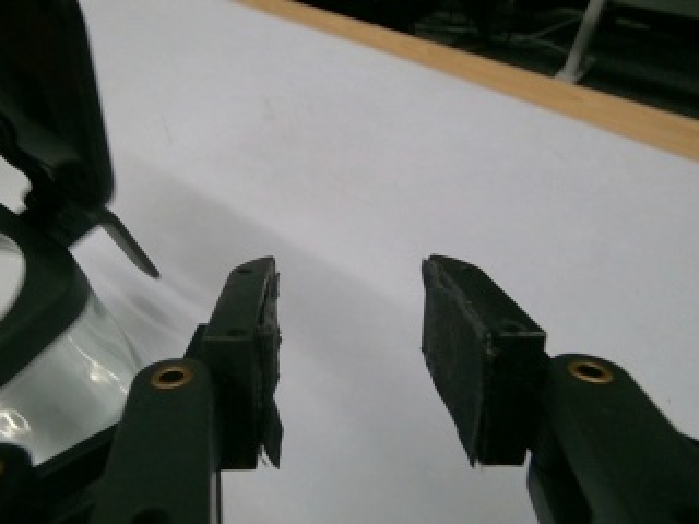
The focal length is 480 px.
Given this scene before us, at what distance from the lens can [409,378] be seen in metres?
0.21

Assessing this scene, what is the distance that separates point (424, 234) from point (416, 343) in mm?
70

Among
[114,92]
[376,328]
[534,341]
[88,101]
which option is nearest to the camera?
[534,341]

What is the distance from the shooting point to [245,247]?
25.8cm

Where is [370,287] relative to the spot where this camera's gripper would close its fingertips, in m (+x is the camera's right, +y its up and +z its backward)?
(0.010, -0.006, -0.131)

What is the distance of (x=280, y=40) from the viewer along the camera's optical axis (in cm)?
41.1

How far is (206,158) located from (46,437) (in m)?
0.19

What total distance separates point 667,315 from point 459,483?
137 millimetres

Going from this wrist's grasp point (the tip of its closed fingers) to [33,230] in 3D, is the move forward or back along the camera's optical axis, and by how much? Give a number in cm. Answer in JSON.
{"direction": "forward", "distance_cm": 3.9}

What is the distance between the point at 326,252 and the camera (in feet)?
0.84

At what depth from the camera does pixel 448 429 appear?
199 mm

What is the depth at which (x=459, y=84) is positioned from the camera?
0.37 m

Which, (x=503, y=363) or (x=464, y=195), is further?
(x=464, y=195)

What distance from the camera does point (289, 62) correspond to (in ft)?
1.27

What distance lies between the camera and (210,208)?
276mm

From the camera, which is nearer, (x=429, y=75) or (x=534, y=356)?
(x=534, y=356)

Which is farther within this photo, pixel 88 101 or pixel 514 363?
pixel 88 101

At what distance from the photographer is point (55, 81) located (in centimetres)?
12.5

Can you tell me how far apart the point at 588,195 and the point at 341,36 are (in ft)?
0.84

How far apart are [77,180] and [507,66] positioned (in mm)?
352

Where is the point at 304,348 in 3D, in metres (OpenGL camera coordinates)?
(-0.021, -0.040, -0.220)

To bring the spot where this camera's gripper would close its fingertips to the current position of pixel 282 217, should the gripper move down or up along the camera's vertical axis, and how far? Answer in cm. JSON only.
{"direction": "up", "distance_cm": 3.2}

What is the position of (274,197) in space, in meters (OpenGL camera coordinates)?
(-0.046, 0.039, -0.284)

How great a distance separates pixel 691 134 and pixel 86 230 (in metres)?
0.38

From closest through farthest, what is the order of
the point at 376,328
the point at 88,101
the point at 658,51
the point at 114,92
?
1. the point at 88,101
2. the point at 376,328
3. the point at 114,92
4. the point at 658,51

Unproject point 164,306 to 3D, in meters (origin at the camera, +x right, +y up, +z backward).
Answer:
(-0.093, -0.022, -0.231)

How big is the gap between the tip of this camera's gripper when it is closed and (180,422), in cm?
6.0
